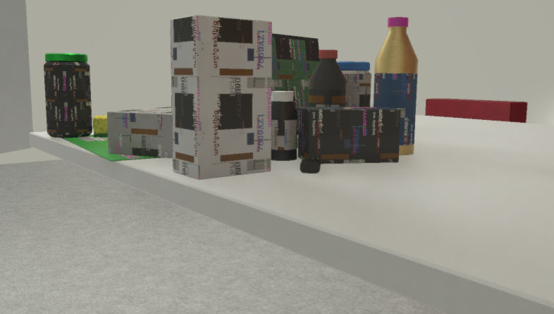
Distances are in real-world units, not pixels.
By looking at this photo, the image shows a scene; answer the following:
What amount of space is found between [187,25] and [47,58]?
1.591 ft

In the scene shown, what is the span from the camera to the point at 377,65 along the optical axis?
2.678 feet

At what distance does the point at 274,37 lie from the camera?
1.259 metres

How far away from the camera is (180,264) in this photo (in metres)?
2.354

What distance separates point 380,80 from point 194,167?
0.340m

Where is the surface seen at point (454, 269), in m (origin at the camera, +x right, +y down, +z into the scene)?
(0.106, 0.067, 0.328)

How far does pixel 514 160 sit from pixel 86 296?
1.682 meters

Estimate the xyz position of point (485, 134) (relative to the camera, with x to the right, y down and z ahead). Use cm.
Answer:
(43.4, -4.7, 114.1)

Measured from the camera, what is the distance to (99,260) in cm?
240.0

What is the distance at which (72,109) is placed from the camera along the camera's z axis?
977mm

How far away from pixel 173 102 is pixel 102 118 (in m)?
0.411

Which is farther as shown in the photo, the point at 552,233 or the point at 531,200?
the point at 531,200

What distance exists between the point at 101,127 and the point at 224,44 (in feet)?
1.571

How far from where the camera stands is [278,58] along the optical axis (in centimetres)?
126.6

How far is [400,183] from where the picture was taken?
1.949ft

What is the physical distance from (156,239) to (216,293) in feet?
2.552

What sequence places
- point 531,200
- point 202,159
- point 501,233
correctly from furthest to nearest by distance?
point 202,159 > point 531,200 > point 501,233

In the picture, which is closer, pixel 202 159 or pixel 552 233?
pixel 552 233

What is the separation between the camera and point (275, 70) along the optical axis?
1.255 metres

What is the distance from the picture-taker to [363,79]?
0.923 m

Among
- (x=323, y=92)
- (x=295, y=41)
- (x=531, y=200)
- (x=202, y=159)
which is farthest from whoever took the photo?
(x=295, y=41)

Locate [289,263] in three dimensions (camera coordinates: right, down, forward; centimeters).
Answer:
(5.3, 46.0, 238.3)
